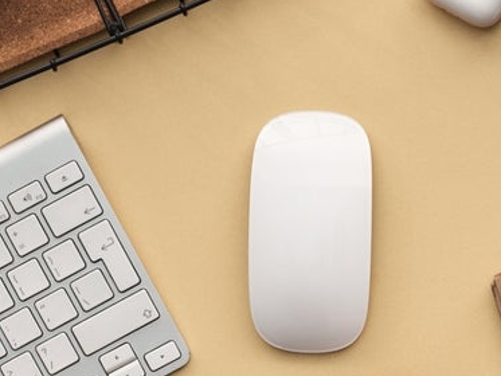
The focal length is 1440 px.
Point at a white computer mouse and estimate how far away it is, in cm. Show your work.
Location: (310, 232)
Opposite edges: (308, 351), (313, 112)
Size in the image = √((313 - 308)² + (351 - 112)²) = 239 px
True size ≈ 11.1 cm
Depth = focal length × true size / size in the image = 1440 × 11.1 / 239 = 66.9 cm
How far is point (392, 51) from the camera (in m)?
0.690
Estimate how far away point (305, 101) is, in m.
0.689
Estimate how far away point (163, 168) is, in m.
0.689
